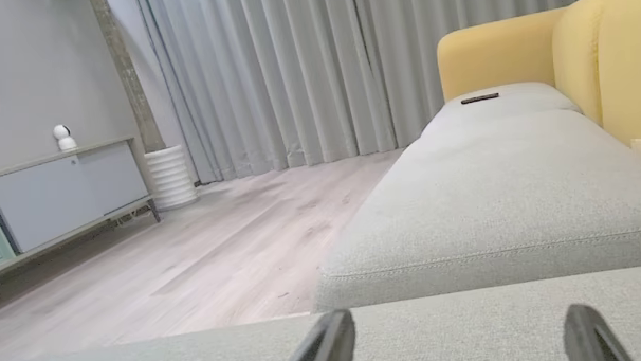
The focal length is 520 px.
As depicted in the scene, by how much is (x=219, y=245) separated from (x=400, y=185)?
1.577 m

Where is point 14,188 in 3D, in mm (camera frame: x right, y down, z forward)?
(-1251, 58, 2547)

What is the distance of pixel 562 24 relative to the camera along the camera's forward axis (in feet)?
7.520

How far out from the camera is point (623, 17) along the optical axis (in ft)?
3.758

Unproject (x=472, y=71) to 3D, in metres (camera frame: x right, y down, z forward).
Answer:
(0.812, -0.593, 2.859)

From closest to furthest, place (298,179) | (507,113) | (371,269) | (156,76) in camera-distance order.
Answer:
1. (371,269)
2. (507,113)
3. (298,179)
4. (156,76)

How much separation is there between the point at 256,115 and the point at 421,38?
1.349 metres

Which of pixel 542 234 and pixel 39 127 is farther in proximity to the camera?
pixel 39 127

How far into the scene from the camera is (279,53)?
13.390 feet

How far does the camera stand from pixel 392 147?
3.985 meters

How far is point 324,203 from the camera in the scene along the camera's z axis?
2.745 meters

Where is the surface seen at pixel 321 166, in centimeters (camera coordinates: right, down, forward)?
(1.3, -9.4, 402.6)

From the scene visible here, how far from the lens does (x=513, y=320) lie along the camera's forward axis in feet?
1.169

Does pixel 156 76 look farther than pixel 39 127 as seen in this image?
Yes

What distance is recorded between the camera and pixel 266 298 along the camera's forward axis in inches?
64.63

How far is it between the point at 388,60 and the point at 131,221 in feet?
6.493

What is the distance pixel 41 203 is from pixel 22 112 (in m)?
0.710

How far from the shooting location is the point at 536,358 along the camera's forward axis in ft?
0.970

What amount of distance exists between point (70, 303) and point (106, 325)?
442 mm

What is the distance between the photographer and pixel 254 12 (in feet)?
13.390

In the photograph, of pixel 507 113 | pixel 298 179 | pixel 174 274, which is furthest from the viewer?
pixel 298 179

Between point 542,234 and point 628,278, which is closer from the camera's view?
point 628,278

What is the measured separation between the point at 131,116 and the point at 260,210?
138.8cm
